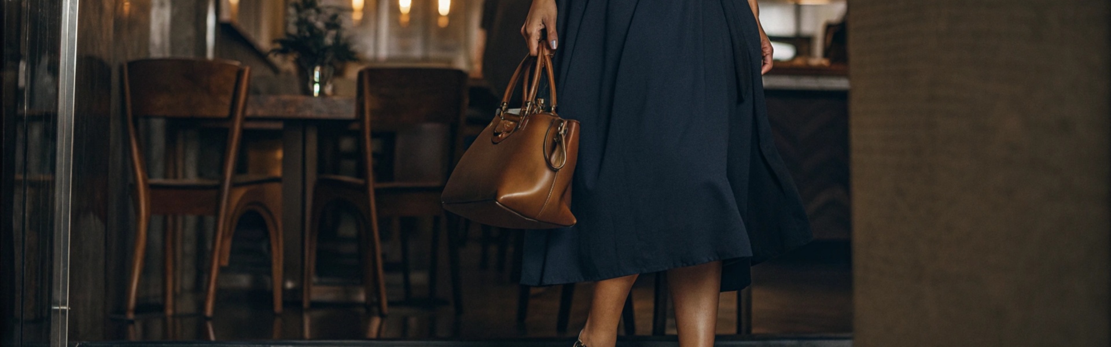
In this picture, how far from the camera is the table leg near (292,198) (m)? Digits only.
4.59
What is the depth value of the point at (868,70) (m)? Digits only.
2.29
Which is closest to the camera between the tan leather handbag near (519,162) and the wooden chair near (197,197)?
tan leather handbag
